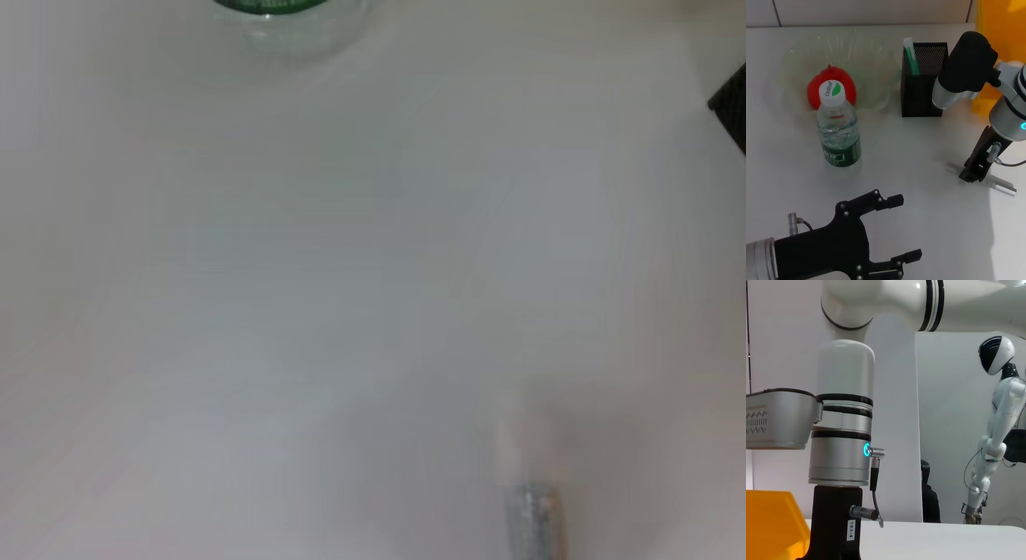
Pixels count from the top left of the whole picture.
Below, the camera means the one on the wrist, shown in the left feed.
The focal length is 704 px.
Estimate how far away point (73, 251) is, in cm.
20.9
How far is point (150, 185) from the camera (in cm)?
21.2
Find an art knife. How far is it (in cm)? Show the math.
Position in the image: (534, 520)
Edge pixels: (497, 481), (558, 475)
Size in the image = √((558 - 497)² + (481 - 475)²) = 61 px
True size ≈ 1.7 cm
Distance = focal length × true size / size in the image = 704 × 1.7 / 61 = 19.6 cm
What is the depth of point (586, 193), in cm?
20.8
